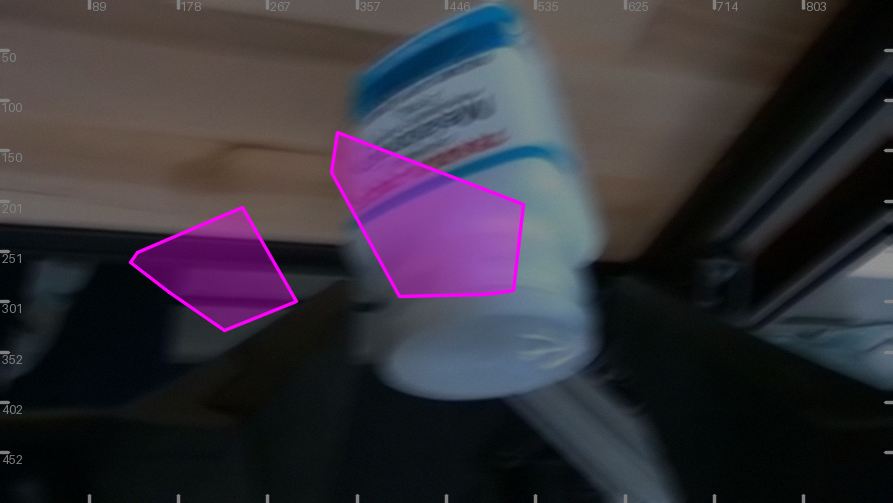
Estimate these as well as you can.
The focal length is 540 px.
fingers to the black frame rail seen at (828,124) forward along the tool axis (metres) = 0.05
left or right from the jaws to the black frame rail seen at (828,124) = right
